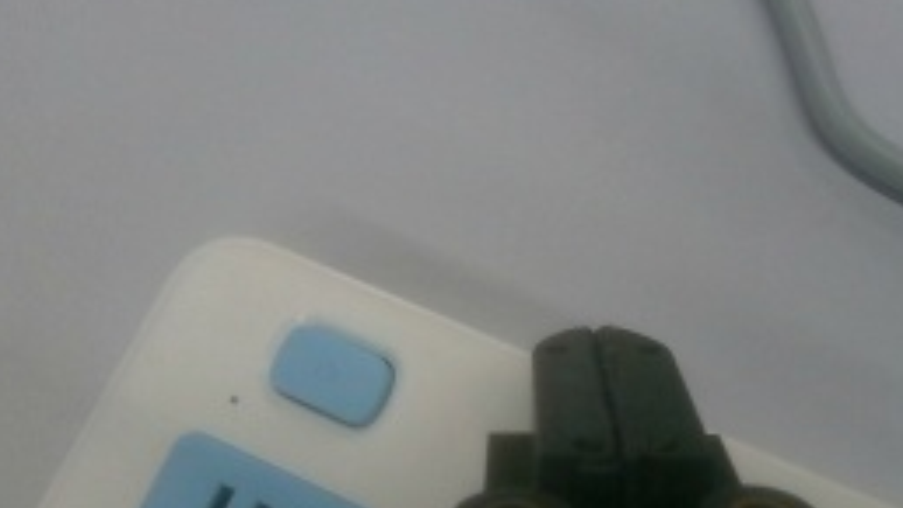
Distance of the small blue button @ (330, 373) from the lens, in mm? 115 mm
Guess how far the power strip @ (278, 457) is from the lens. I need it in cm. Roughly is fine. 11 cm
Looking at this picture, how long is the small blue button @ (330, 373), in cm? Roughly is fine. 2 cm
